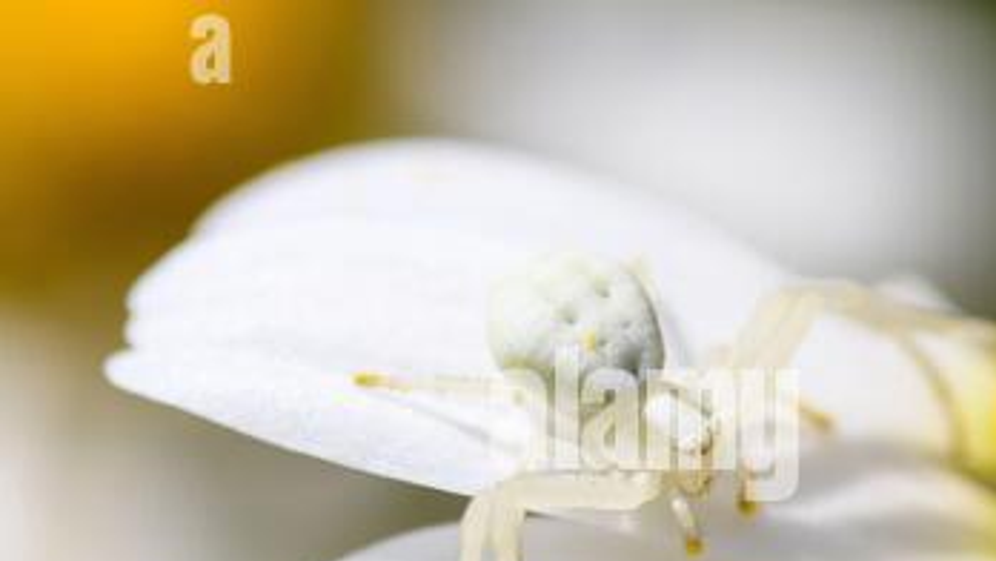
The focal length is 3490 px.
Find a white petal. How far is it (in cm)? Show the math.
Position in the image: (430, 287)
Edges: (138, 287), (971, 356)
Size in pixels = sqrt((971 - 138)^2 + (356 - 287)^2) = 836 px
Actual size ≈ 1.8 cm
Distance = focal length * actual size / size in pixels = 3490 * 1.8 / 836 = 7.5 cm
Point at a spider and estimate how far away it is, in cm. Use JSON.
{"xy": [662, 407], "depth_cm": 7.3}
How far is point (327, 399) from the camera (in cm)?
6.9
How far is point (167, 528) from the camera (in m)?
0.090
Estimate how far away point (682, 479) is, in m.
0.071
